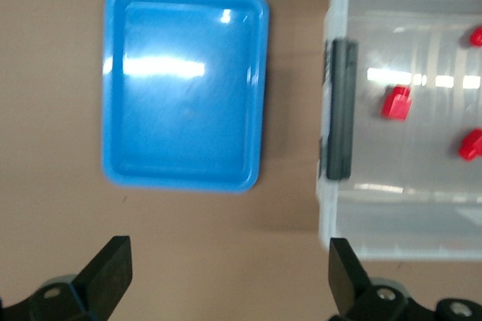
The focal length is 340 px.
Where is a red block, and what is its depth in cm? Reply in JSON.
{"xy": [480, 141], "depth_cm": 56.6}
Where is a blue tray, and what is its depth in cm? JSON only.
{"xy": [185, 48], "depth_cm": 57.6}
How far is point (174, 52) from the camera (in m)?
0.576
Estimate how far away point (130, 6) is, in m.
0.565
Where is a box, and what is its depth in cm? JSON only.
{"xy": [398, 192], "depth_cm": 60.6}
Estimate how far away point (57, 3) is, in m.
0.564
